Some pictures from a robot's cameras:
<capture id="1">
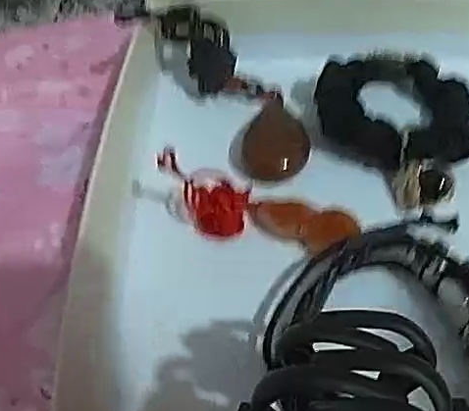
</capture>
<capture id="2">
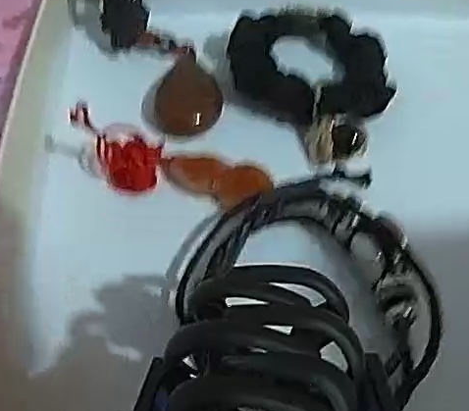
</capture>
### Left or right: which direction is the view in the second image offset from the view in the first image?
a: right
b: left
a

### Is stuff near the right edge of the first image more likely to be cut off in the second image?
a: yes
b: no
b

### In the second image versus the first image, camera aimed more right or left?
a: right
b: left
a

